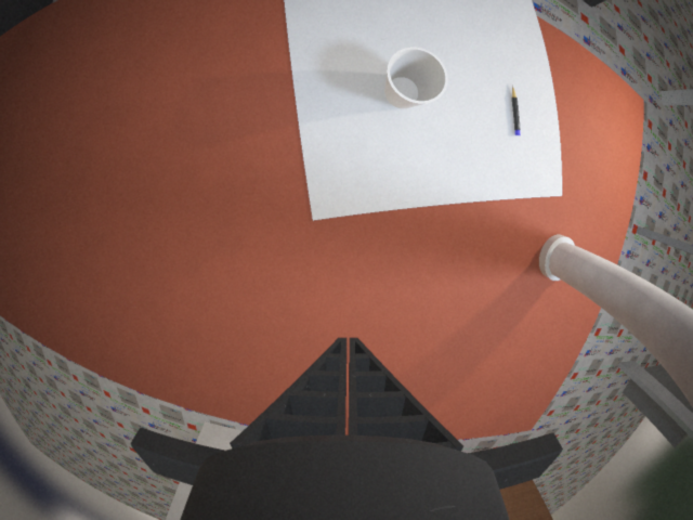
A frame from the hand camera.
Q: Which of these is closer to the viewer: the surface at 394,339 or the cup near 415,78?
A: the cup near 415,78
Q: Note to self: check how much farther the surface at 401,354 is from the camera than the pen near 515,113. Give it in centimeters. Don't use digits.
A: fourteen centimetres
Q: I'm checking: the surface at 611,154 further than 20 centimetres from the camera? (Y/N)
A: Y
Q: Is the separation between the surface at 136,11 and the camera under 21 centimetres? (Y/N)
A: N
Q: How far away does the surface at 148,403 sit from the point where this was shot? Give it in centimeters. Don't use digits.
A: one hundred thirty-two centimetres
Q: For this image, determine the depth of the surface at 131,46. Give it in centimeters. Don't use digits.
A: thirty-two centimetres
Q: Please determine how far apart the pen near 515,113 and the cup near 415,78 are. Give it in centimeters. Don't use digits.
A: eighteen centimetres
Q: Measure how far the surface at 136,11 and the surface at 131,46 are from each other. Give it in centimeters. Don't use digits.
A: eight centimetres
